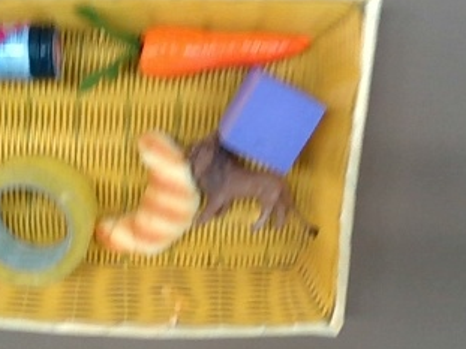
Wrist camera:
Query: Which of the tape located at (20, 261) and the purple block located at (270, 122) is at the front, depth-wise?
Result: Pretty sure it's the purple block.
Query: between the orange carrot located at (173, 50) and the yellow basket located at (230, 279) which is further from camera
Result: Looks like the yellow basket.
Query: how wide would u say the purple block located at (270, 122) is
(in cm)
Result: 6.7 centimetres or so.
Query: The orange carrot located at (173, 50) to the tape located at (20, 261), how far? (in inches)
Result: approx 9.6 inches
